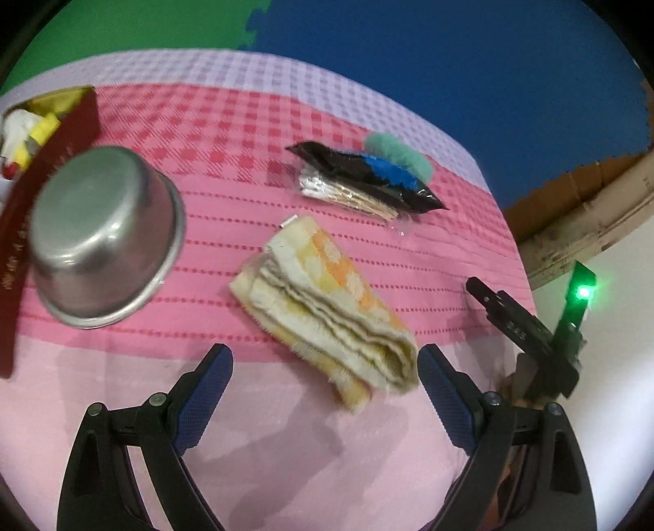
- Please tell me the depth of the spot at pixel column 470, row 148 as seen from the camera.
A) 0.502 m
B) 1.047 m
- A)
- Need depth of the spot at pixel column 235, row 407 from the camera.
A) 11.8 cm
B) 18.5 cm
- A)
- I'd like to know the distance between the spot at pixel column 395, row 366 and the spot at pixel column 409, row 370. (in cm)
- 0.9 cm.
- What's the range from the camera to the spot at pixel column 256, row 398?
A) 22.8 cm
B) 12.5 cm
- B)
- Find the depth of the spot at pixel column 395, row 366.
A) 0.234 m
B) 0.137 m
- B)
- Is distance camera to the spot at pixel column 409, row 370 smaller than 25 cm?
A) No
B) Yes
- B)
